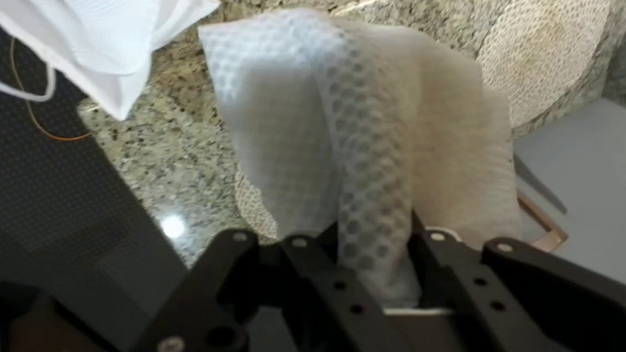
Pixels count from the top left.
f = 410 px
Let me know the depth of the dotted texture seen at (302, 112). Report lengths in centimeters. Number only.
16
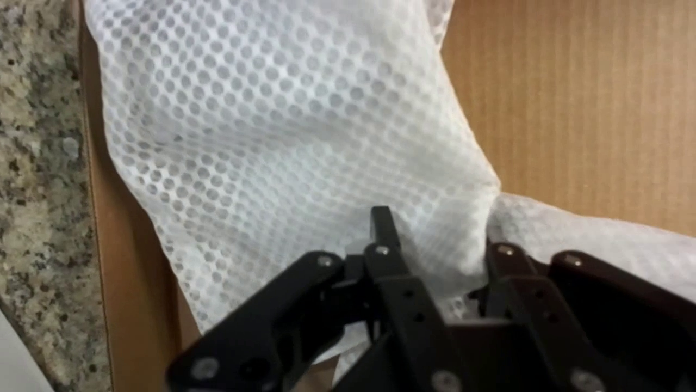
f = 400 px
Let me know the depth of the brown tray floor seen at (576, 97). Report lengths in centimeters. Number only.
19
